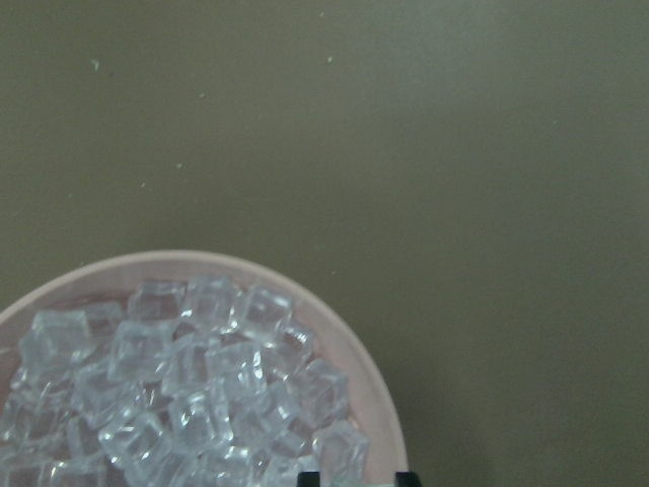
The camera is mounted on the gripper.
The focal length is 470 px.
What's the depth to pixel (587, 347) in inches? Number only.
13.1

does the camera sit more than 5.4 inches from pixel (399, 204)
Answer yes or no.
Yes

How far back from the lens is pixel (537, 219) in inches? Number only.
13.4

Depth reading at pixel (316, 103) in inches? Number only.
12.9

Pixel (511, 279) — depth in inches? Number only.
13.0

